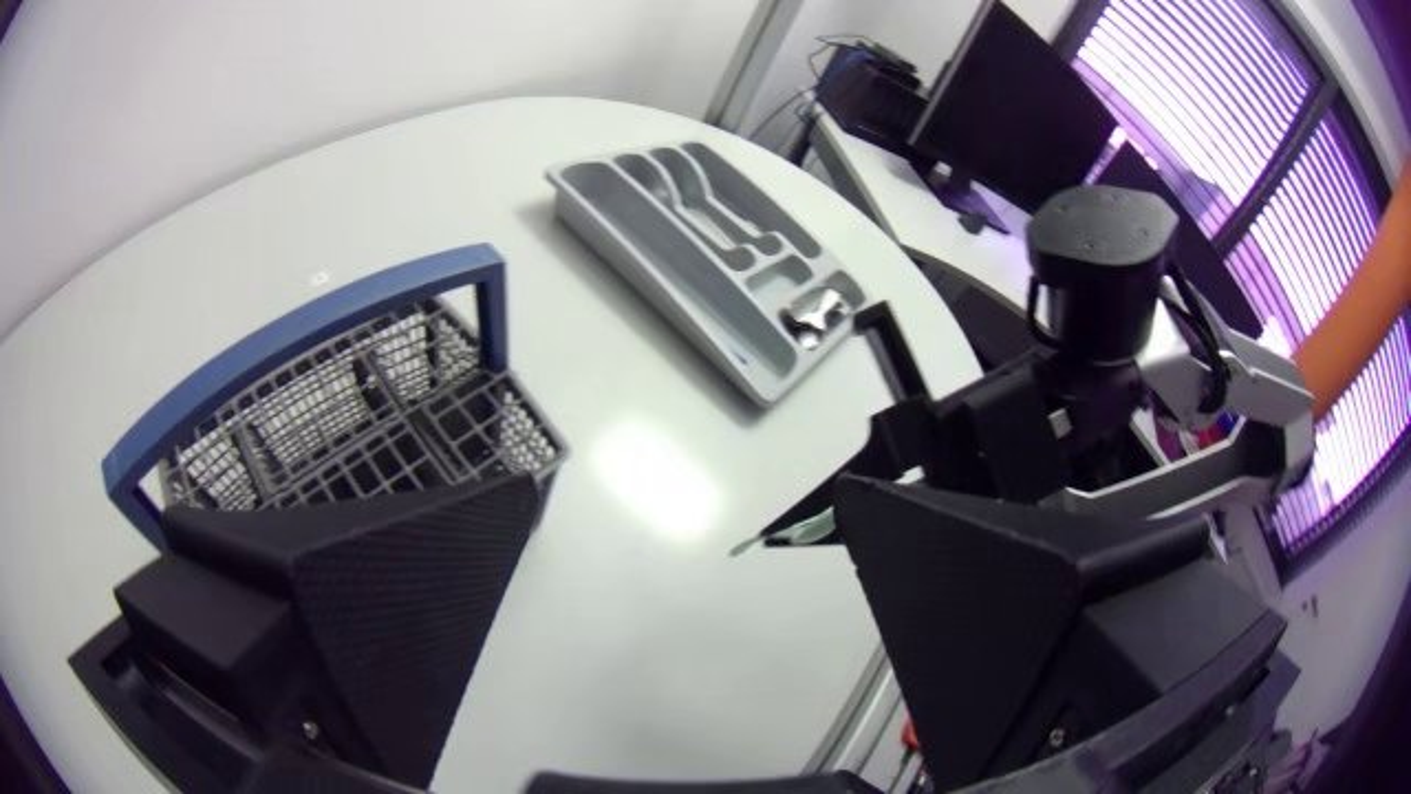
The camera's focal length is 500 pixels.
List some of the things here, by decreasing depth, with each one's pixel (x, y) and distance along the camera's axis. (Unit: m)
1. black computer monitor: [1008, 115], 0.946 m
2. metal utensil: [816, 314], 0.595 m
3. gray cutlery tray: [693, 234], 0.543 m
4. metal utensil: [810, 530], 0.212 m

